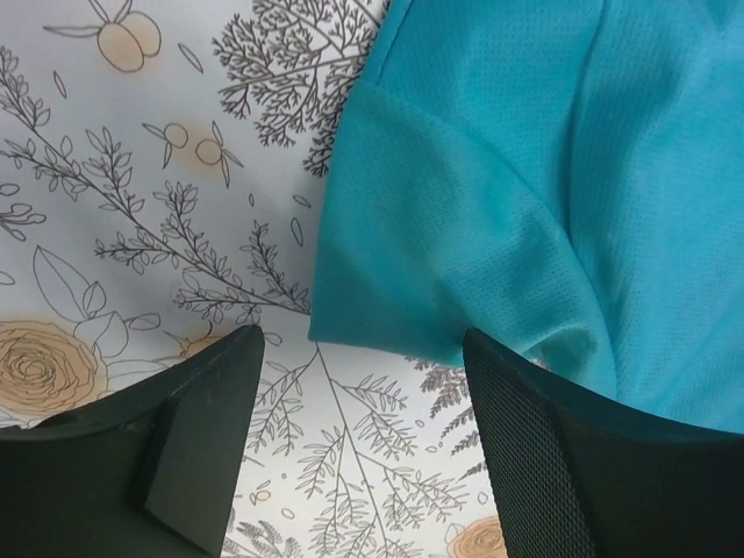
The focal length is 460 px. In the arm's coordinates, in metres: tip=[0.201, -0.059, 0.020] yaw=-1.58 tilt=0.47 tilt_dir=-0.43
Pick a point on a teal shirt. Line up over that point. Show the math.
Teal shirt: pixel (536, 185)
Where the gripper would land: (358, 338)
Gap right in the image ≈ 0.052 m
Gap up in the image ≈ 0.049 m
Image right, in the arm's axes = (cos(yaw), sin(yaw)) = (cos(-1.58), sin(-1.58)) = (-0.009, -1.000)
Image up, in the arm's axes = (-sin(yaw), cos(yaw)) = (1.000, -0.009)
Move = gap right × image right + gap up × image up = 0.052 × (-0.009, -1.000) + 0.049 × (1.000, -0.009) = (0.049, -0.052) m
Goal = tip + move = (0.201, -0.059) + (0.049, -0.052) = (0.250, -0.111) m
Length of the move = √(0.049² + (-0.052)²) = 0.071 m
Lined up before the move (within 0.02 m)? 0.071 ≥ 0.02, so no
